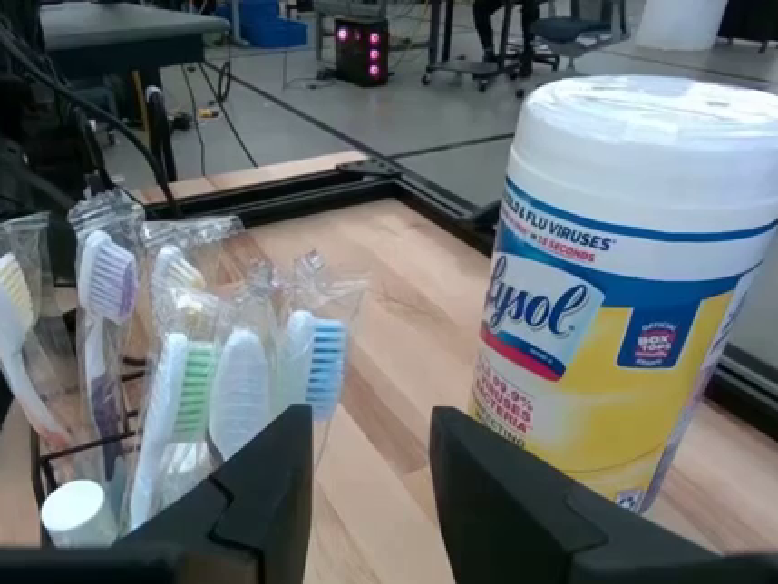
Would shoving the white cylindrical canister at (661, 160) rightward bring it closer to the middle of the picture? -> no
Would the right arm have the shorter reach to the white cylindrical canister, if arms stood at the photo's left and right edges? -> yes
